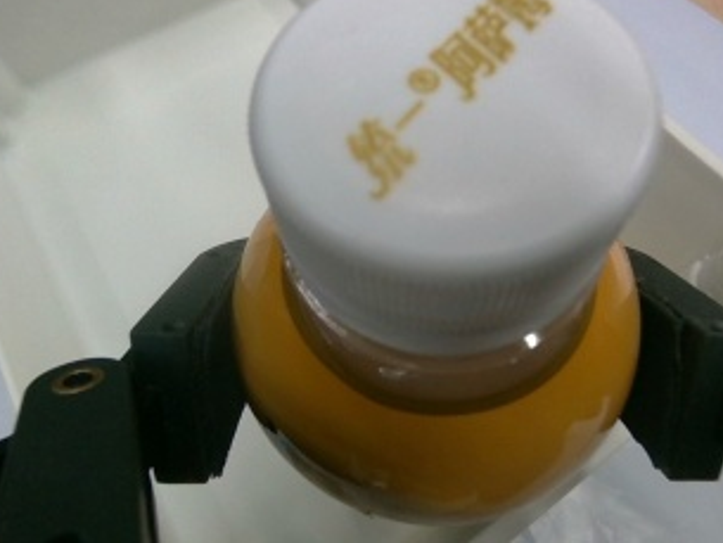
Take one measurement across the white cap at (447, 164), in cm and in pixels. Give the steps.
Actual size ~ 3.7 cm
Opposite edges: (257, 164), (650, 164)
Size in pixels = 650 - 257 = 393 px
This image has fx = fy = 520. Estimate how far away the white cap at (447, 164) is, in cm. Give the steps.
Depth = focal length * actual size / size in pixels = 520 * 3.7 / 393 = 4.9 cm
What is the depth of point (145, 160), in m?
0.252
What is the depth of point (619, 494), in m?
0.173
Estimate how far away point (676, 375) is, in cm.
7.7
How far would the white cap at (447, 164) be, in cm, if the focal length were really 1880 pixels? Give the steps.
Depth = focal length * actual size / size in pixels = 1880 * 3.7 / 393 = 17.7 cm
